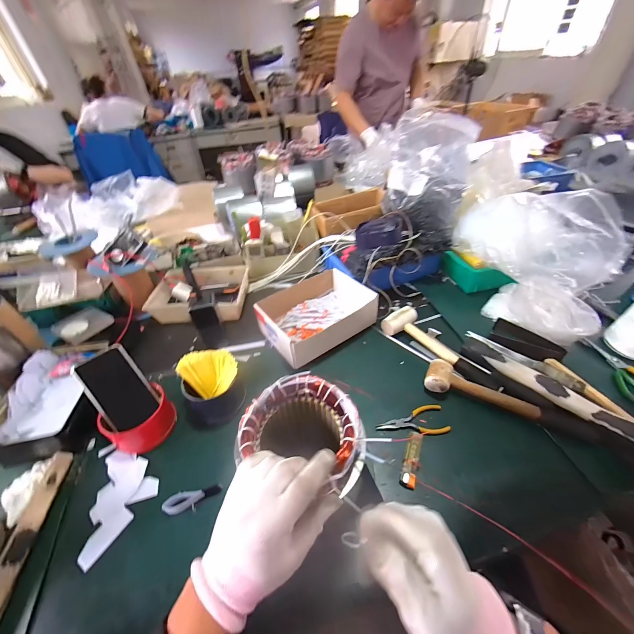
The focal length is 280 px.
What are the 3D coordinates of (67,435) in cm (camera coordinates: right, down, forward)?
(-41.2, 19.6, 46.4)

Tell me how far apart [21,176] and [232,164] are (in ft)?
3.365

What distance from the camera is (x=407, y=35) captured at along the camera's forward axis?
1.453 m

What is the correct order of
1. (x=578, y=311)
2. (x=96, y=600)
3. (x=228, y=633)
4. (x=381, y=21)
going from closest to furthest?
(x=228, y=633)
(x=96, y=600)
(x=578, y=311)
(x=381, y=21)

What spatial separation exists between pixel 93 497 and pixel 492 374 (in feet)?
2.346

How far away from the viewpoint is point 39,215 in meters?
1.062

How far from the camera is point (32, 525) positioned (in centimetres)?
39.3

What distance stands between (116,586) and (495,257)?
88.4cm

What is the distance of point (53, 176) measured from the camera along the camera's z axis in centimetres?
144.9

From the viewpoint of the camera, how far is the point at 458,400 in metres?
0.515

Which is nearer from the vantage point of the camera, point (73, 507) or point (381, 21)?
point (73, 507)

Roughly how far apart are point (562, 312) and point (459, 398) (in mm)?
360

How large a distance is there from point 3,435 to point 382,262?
0.801 m

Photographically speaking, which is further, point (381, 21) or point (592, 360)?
point (381, 21)

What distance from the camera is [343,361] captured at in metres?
0.622

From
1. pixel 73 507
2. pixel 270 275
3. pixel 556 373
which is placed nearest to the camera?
pixel 73 507

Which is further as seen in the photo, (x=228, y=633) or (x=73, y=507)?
(x=73, y=507)

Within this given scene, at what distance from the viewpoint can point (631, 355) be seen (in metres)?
0.575

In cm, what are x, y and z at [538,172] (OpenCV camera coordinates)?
(106.3, -69.4, 134.6)

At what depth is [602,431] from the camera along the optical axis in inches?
17.47

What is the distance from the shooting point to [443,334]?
0.665 m

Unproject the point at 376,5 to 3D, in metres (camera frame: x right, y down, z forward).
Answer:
(0.285, -1.505, 1.353)

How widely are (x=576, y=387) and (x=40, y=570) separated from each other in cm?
88.3
